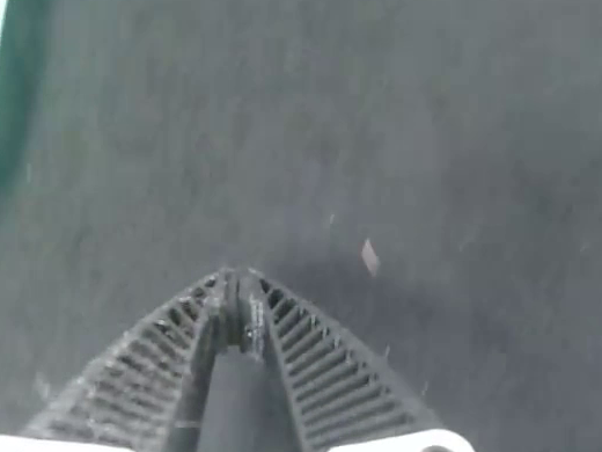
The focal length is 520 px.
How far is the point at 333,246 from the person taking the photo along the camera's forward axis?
16.4 centimetres

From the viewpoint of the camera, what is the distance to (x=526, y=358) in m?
0.167

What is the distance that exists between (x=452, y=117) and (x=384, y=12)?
0.144 feet

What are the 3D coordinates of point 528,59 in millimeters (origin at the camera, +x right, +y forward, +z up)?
(81, 191, 59)

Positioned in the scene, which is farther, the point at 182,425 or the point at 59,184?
the point at 59,184

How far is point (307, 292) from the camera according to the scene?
0.523ft

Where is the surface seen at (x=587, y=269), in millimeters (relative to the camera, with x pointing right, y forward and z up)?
(93, 177, -14)

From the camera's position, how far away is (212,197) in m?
0.160

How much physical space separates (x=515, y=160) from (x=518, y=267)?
0.119 feet

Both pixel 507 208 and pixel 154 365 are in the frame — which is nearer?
pixel 154 365

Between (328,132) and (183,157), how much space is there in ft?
0.155

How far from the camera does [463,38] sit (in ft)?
0.617

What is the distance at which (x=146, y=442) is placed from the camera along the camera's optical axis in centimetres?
8.0

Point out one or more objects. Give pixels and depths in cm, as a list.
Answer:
- bare black table [434, 96]: 18.1 cm

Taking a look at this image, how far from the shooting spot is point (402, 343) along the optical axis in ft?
0.529

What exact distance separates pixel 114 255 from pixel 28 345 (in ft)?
0.108

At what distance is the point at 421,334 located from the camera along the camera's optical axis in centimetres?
16.3
